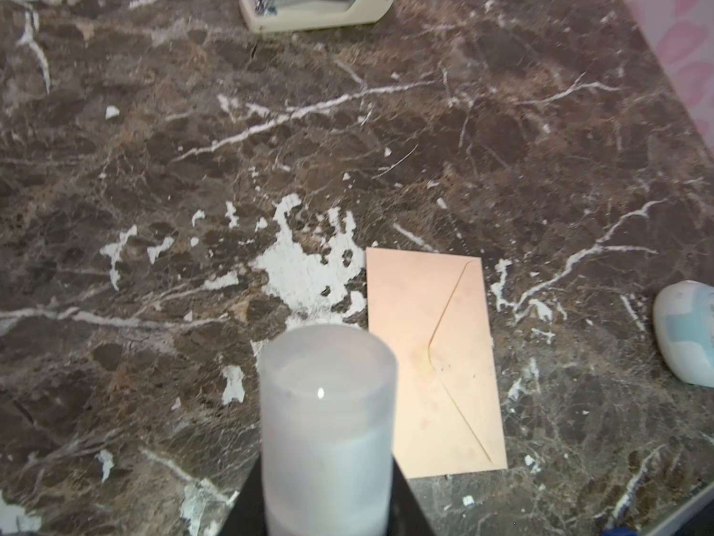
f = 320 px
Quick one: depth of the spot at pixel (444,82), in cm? about 36.1 cm
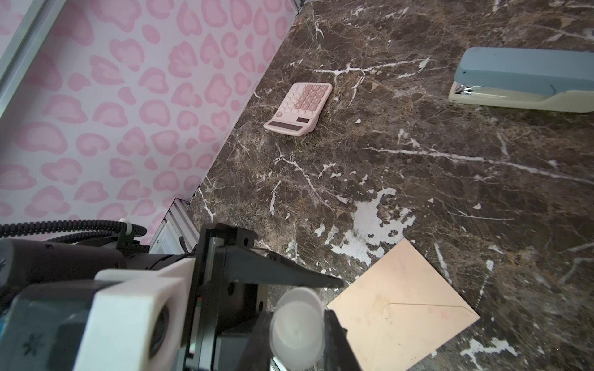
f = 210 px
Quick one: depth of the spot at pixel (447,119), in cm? about 32.7 cm
